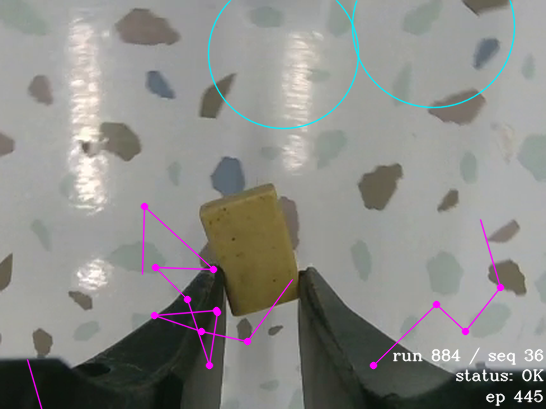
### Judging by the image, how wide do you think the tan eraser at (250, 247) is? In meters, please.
0.022

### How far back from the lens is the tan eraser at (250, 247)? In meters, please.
0.138

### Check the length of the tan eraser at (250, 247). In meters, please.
0.033

